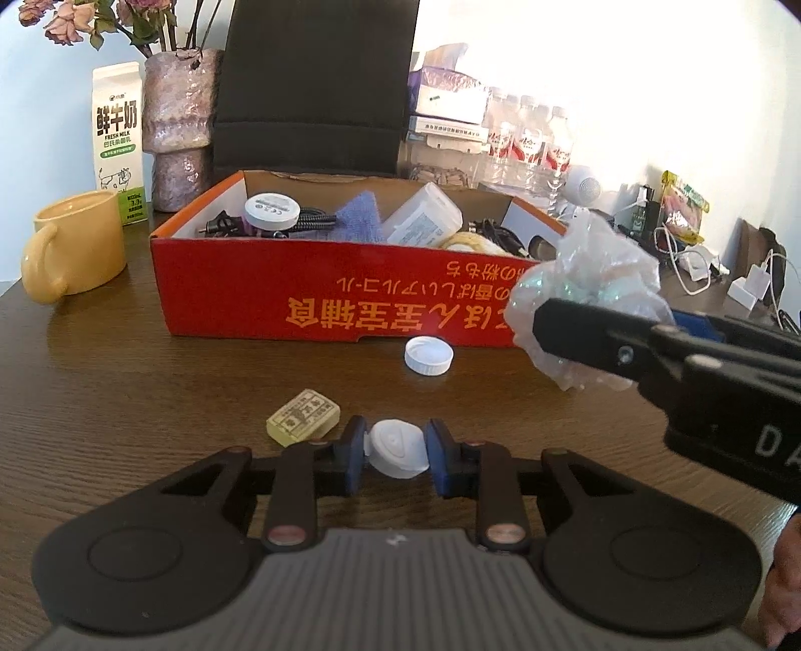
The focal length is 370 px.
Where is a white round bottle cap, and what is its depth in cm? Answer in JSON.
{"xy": [428, 355], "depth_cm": 23.0}
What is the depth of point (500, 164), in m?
0.56
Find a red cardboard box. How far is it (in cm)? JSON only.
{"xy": [321, 296], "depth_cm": 21.9}
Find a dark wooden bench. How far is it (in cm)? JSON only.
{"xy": [125, 381], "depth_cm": 18.1}
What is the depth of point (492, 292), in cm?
23.3
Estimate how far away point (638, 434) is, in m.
0.20
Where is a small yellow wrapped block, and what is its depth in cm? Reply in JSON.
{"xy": [303, 423], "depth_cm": 16.7}
